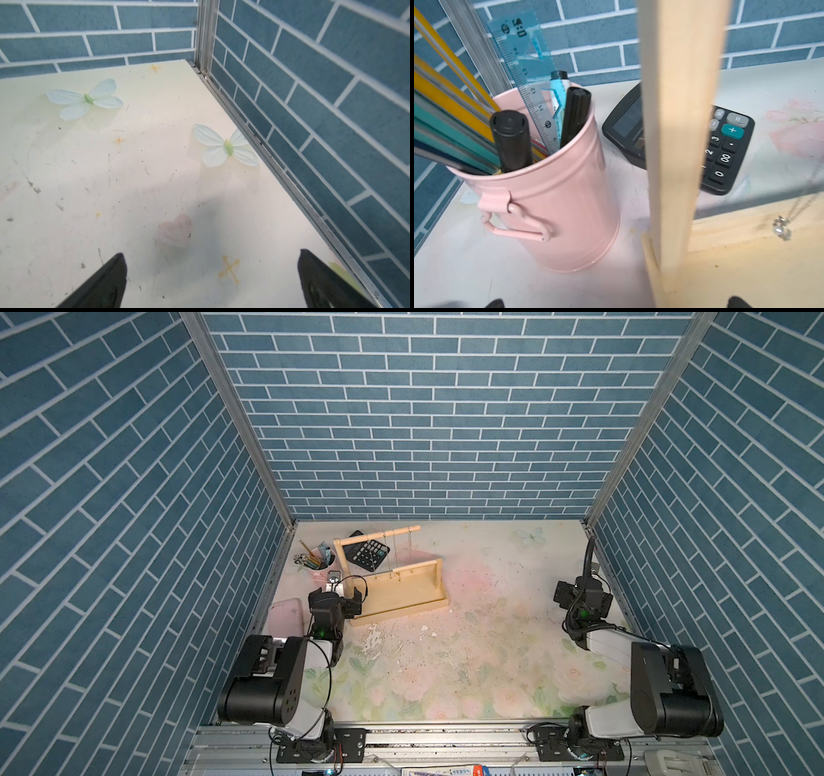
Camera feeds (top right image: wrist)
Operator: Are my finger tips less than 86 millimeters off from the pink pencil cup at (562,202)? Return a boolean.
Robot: true
